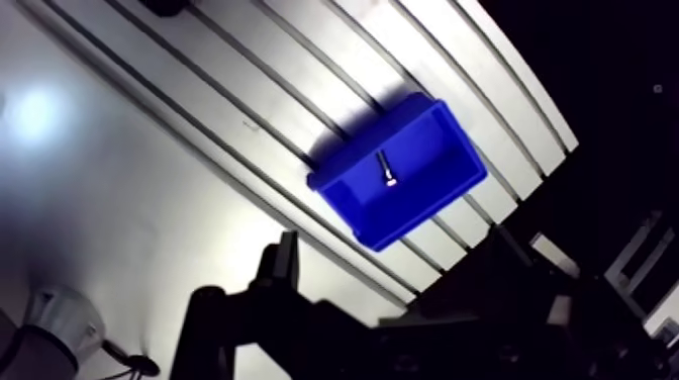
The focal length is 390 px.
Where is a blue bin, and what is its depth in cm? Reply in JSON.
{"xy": [422, 163], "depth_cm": 45.6}
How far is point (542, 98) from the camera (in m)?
0.427
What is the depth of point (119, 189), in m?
0.447
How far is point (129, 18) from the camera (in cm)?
37.0
